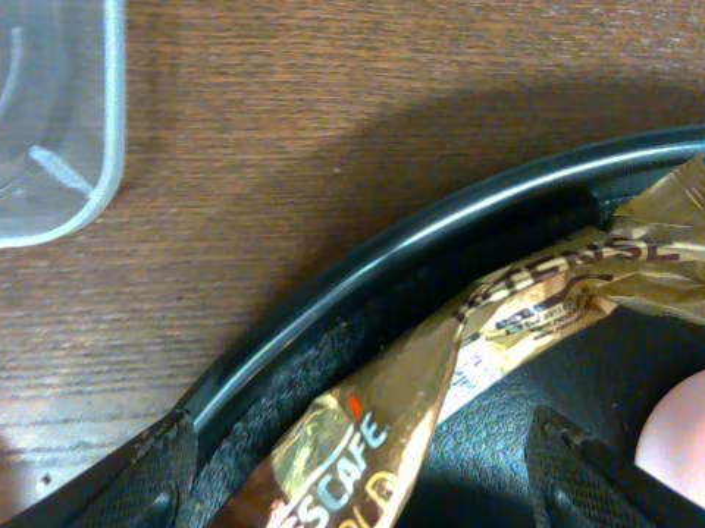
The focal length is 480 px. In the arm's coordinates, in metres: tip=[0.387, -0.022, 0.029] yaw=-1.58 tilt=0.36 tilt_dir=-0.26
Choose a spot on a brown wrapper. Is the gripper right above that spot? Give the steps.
Brown wrapper: pixel (673, 264)
Going straight down, the gripper lands at: (354, 401)
Gap right in the image ≈ 0.070 m
Gap up in the image ≈ 0.033 m
Image right, in the arm's axes = (cos(yaw), sin(yaw)) = (cos(-1.58), sin(-1.58)) = (-0.009, -1.000)
Image up, in the arm's axes = (-sin(yaw), cos(yaw)) = (1.000, -0.009)
Move = gap right × image right + gap up × image up = 0.070 × (-0.009, -1.000) + 0.033 × (1.000, -0.009) = (0.032, -0.070) m
Goal = tip + move = (0.387, -0.022) + (0.032, -0.070) = (0.419, -0.092) m
Distance to move = √(0.032² + (-0.070)²) = 0.077 m
Lined up (within 0.02 m)? 0.077 ≥ 0.02, so no
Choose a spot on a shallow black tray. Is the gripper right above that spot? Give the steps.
Shallow black tray: pixel (610, 371)
Going straight down, the gripper lands at: (354, 401)
Gap right in the image ≈ 0.076 m
Gap up in the image ≈ -0.002 m
Image right, in the arm's axes = (cos(yaw), sin(yaw)) = (cos(-1.58), sin(-1.58)) = (-0.009, -1.000)
Image up, in the arm's axes = (-sin(yaw), cos(yaw)) = (1.000, -0.009)
Move = gap right × image right + gap up × image up = 0.076 × (-0.009, -1.000) + (-0.002) × (1.000, -0.009) = (-0.003, -0.076) m
Goal = tip + move = (0.387, -0.022) + (-0.003, -0.076) = (0.384, -0.098) m
Distance to move = √((-0.003)² + (-0.076)²) = 0.076 m
Lined up (within 0.02 m)? 0.076 ≥ 0.02, so no
